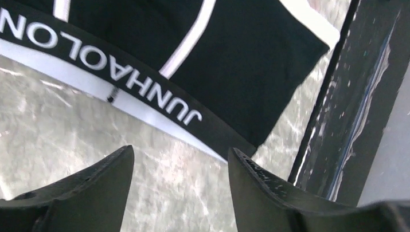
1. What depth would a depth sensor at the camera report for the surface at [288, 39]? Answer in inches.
approx. 10.6 inches
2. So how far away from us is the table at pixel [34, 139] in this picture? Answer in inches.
approx. 7.7 inches
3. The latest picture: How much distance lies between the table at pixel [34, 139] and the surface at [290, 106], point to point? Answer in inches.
approx. 10.1 inches
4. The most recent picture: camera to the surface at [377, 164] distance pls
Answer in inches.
approx. 13.8 inches
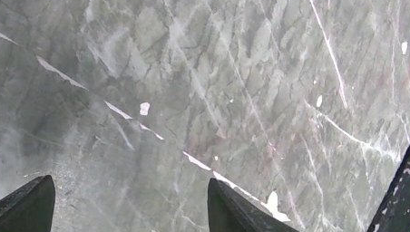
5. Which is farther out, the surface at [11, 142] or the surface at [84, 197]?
the surface at [84, 197]
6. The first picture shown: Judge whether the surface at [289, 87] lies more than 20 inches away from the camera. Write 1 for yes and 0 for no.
0
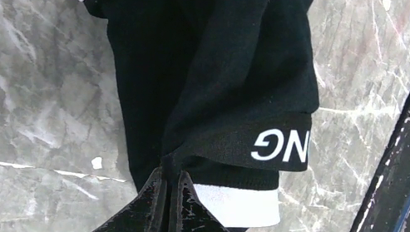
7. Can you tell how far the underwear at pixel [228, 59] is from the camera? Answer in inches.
approx. 5.6 inches
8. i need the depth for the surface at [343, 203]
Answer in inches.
approx. 12.8 inches
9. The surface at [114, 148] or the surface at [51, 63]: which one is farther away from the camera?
the surface at [114, 148]
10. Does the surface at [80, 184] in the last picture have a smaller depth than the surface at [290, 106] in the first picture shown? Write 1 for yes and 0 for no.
1
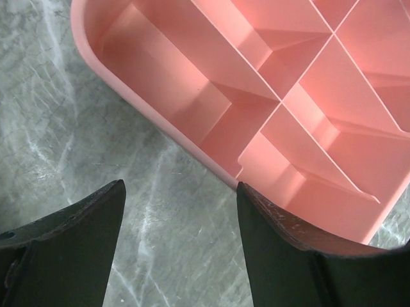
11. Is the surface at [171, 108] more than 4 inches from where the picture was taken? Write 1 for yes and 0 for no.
1
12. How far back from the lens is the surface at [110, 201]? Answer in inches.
approx. 4.8 inches
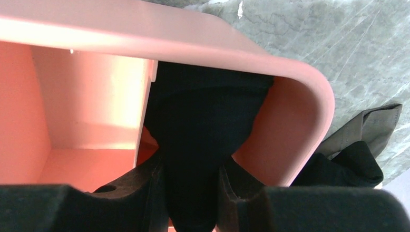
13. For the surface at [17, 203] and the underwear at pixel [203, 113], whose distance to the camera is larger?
the underwear at pixel [203, 113]
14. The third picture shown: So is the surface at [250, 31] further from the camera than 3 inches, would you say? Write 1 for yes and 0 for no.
1
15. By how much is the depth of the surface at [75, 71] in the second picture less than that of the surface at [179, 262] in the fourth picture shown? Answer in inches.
2.3 inches
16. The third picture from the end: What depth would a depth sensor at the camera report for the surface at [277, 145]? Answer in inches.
approx. 6.7 inches
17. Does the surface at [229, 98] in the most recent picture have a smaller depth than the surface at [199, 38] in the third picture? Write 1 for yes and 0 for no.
1
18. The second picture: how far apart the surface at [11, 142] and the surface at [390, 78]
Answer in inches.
approx. 11.8 inches
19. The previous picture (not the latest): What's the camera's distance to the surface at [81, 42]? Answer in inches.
approx. 4.2 inches
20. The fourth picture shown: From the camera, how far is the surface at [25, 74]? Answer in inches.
approx. 7.0 inches
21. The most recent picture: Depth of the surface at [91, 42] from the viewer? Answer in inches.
approx. 2.0 inches
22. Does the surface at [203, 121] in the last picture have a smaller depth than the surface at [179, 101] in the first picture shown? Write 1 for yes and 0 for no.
1
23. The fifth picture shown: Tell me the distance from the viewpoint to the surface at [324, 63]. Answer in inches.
approx. 6.7 inches
